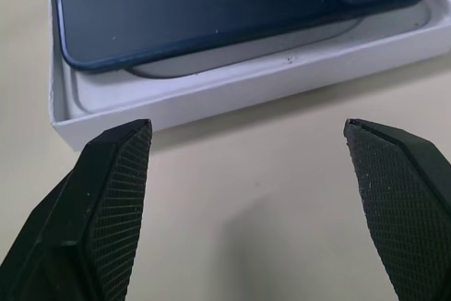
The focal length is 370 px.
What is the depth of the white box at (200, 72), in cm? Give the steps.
Physical size ≈ 18.0 cm
Edges: (48, 87), (449, 50)
Size in pixels = √((449 - 48)² + (87 - 50)²) = 403 px
Distance from the camera = focal length · physical size / size in pixels = 370 · 18.0 / 403 = 16.5 cm
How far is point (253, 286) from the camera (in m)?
0.123
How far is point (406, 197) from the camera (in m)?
0.071
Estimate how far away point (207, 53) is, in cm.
15.2
